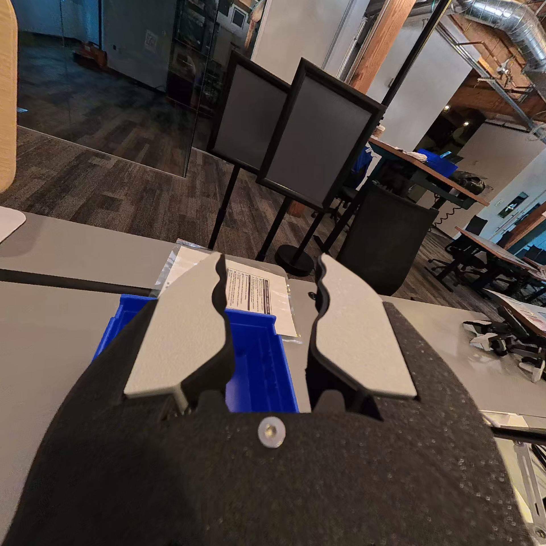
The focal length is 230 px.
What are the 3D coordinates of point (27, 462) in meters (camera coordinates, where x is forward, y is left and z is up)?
(0.221, 0.237, -0.183)

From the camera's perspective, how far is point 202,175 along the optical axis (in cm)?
286.1

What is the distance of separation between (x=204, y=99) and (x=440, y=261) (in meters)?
5.256

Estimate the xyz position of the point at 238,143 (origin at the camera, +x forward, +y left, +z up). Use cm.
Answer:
(85.5, 13.0, 48.4)

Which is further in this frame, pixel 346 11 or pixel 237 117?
pixel 346 11

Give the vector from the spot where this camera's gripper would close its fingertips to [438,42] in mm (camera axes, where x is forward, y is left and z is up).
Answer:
(3444, -2599, 3604)

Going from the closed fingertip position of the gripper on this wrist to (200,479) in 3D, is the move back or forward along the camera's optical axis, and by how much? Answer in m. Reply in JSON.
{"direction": "back", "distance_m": 0.101}

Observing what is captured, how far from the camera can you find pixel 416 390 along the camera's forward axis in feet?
0.200

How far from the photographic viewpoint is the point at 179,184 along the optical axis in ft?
7.888

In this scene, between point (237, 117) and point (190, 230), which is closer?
point (237, 117)

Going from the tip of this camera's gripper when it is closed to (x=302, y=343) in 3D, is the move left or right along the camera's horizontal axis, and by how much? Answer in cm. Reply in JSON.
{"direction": "right", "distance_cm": 6.3}

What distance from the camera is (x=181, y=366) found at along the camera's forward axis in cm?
6.5

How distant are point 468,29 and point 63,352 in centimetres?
539.3

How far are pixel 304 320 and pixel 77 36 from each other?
6.598 meters

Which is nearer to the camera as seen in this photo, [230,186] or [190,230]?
[230,186]

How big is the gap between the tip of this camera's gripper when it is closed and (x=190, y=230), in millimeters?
1876

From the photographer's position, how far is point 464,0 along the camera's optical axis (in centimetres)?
228.7

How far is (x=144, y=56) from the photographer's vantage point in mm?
4419

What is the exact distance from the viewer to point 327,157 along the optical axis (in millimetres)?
666

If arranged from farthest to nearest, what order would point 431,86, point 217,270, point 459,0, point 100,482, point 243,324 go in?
point 431,86
point 459,0
point 243,324
point 217,270
point 100,482

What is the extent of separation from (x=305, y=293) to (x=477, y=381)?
611 mm

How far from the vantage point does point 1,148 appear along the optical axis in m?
0.260

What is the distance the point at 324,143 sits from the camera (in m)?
0.647

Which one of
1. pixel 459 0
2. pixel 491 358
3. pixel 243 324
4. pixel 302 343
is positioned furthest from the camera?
pixel 459 0

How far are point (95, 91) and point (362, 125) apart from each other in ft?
16.176

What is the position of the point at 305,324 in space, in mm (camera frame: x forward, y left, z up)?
(559, -79, -127)

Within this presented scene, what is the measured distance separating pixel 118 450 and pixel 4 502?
0.303 meters
